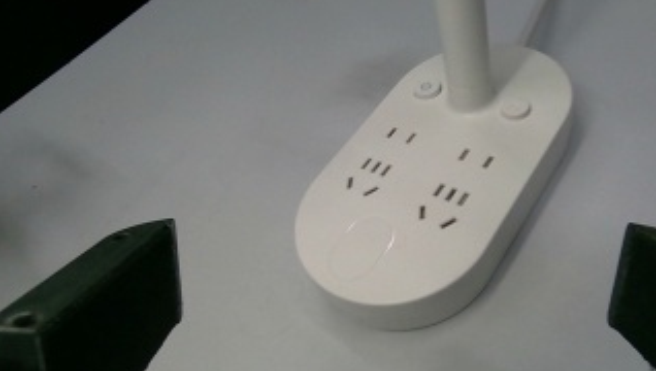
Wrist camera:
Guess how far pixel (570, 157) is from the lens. Its depth is about 23.0 centimeters.
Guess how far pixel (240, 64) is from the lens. Its depth is about 40.6 centimeters.
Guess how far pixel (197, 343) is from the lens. Its depth is about 24.0 centimeters.
